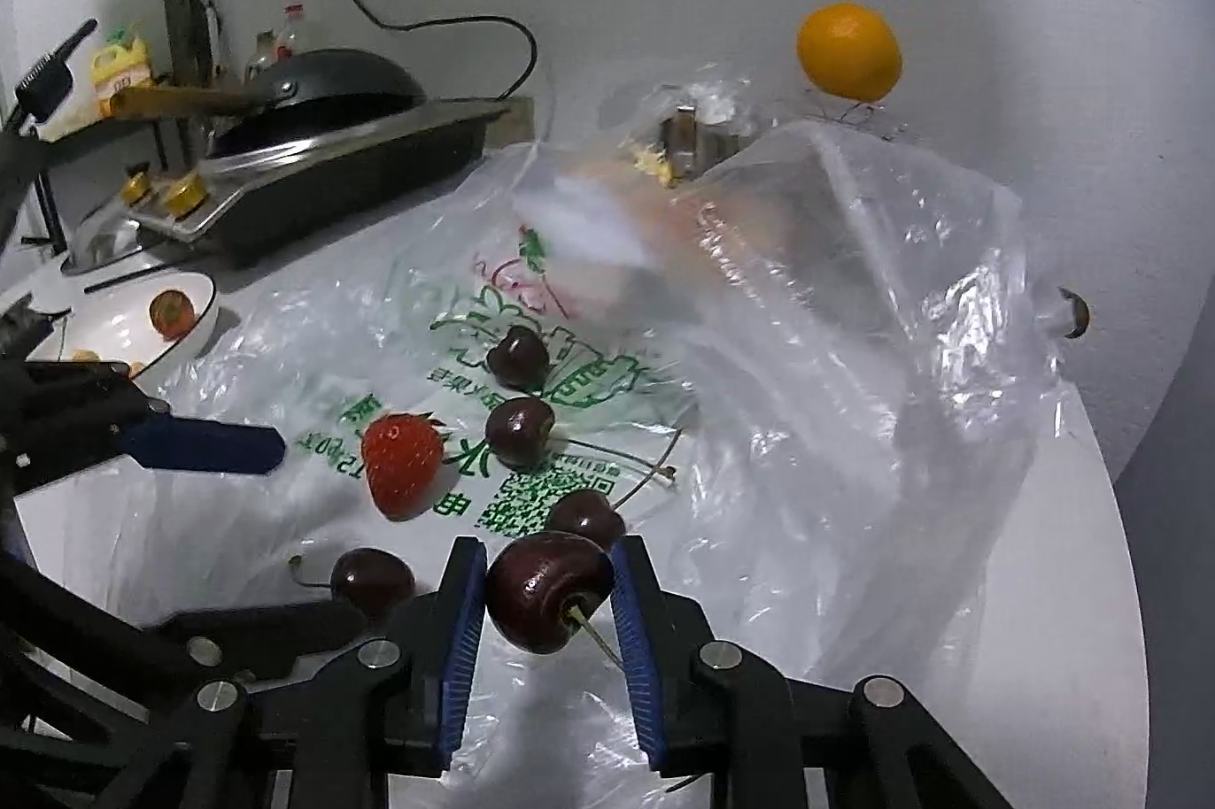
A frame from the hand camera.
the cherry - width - 2 cm
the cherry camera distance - 11 cm
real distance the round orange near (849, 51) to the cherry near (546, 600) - 46 cm
